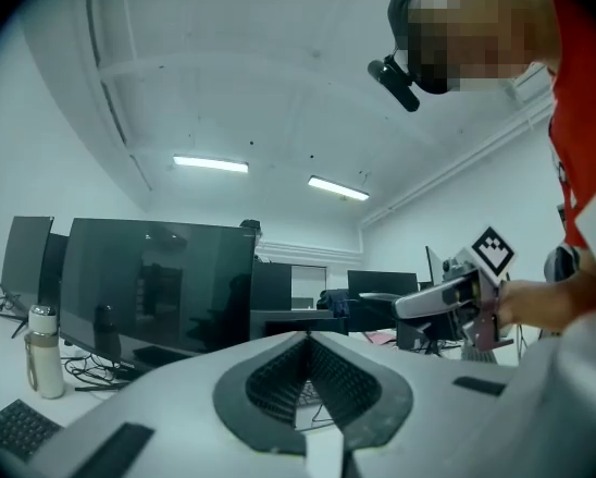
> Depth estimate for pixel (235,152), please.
About 9.2 feet
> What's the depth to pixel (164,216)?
About 10.1 feet
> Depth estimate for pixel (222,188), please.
About 11.6 feet
